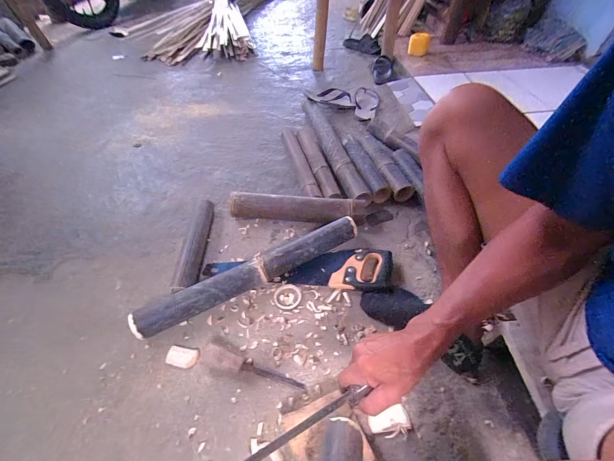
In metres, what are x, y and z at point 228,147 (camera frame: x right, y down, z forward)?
(-0.298, -0.312, 1.048)

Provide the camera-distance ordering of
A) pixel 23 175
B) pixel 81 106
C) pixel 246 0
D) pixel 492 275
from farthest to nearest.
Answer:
pixel 246 0, pixel 81 106, pixel 23 175, pixel 492 275

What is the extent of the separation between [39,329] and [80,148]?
2.551 ft

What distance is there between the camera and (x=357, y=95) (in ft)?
3.979

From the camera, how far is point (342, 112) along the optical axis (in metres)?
1.143

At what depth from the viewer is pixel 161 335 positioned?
0.595 meters

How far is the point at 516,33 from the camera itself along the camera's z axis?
1.400 m

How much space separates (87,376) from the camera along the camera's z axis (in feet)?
1.815

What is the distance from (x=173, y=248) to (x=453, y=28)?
69.74 inches

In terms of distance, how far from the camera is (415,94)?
117.3 centimetres

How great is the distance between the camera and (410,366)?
1.144 feet

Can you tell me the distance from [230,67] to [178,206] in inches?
38.99

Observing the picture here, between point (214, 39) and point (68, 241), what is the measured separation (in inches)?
50.83

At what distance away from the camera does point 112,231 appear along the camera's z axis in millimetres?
804

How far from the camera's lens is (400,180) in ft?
2.635

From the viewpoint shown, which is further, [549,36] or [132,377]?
[549,36]

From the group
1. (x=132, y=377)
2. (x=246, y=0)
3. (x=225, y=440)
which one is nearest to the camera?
(x=225, y=440)

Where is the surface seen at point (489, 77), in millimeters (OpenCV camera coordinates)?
(867, -726, 1320)

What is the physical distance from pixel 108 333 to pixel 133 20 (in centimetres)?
218.3

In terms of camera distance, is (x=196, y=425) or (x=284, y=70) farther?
(x=284, y=70)

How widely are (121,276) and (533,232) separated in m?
0.841

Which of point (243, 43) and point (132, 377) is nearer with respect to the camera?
point (132, 377)

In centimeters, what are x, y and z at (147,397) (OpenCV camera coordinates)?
(-29.7, 31.0, 51.5)
